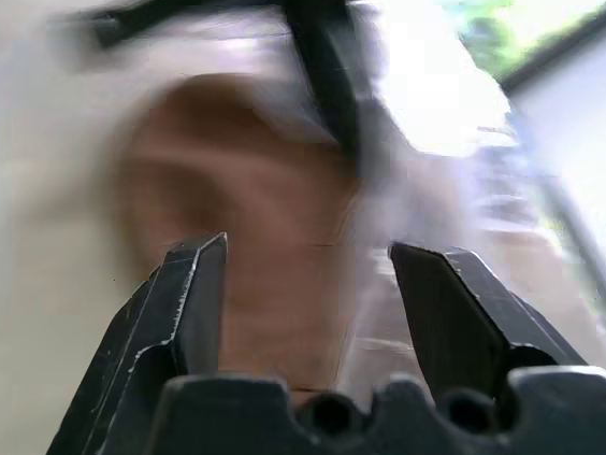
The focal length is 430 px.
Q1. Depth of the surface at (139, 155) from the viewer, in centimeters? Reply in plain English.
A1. I'd estimate 18.5 cm.

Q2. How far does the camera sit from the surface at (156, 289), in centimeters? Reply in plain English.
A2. 7.0 cm.

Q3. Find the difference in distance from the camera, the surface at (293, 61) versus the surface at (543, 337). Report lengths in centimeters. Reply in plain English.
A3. The surface at (293, 61) sits 9.6 cm further back.

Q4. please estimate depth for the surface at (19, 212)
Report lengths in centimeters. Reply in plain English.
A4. 15.1 cm from the camera.

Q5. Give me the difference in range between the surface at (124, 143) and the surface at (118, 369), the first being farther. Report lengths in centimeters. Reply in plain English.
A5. 12.9 cm behind.

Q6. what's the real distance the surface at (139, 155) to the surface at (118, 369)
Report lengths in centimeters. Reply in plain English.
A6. It's about 14.5 cm.

